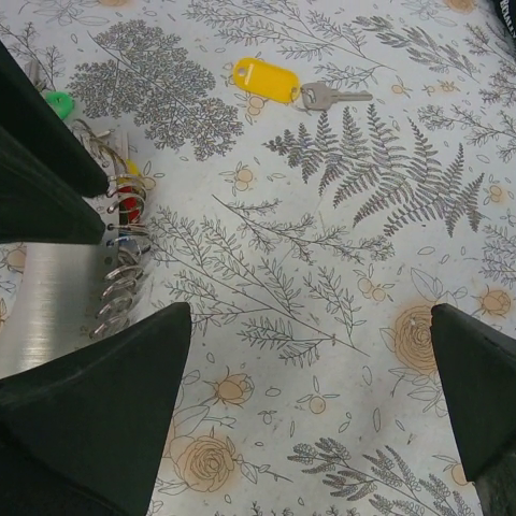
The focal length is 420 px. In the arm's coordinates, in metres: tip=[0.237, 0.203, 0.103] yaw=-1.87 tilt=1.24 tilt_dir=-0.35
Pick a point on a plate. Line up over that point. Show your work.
Plate: at (56, 312)
Where the gripper would land: (290, 356)
Offset right in the picture: about -0.122 m
Offset up in the picture: about 0.017 m
Picture right, in the arm's axes = (cos(yaw), sin(yaw)) = (cos(-1.87), sin(-1.87)) = (-0.295, -0.956)
Picture up, in the arm's axes = (-sin(yaw), cos(yaw)) = (0.956, -0.295)
Move = offset right * picture right + offset up * picture up = -0.122 * (-0.295, -0.956) + 0.017 * (0.956, -0.295) = (0.052, 0.112) m
Target = tip + move = (0.237, 0.203) + (0.052, 0.112) = (0.289, 0.315) m
Length of the move = sqrt(0.052^2 + 0.112^2) = 0.123 m
Lined up already (within 0.02 m)? 0.123 >= 0.02, so no
